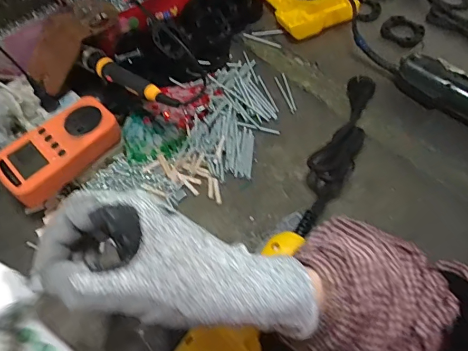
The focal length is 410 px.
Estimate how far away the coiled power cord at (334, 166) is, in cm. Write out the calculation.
Endpoints: (374, 81), (295, 232)
Real size ≈ 19.6 cm
Size in pixels = √((374 - 295)² + (232 - 81)²) = 170 px
Depth = focal length × real size / size in pixels = 410 × 19.6 / 170 = 47.3 cm
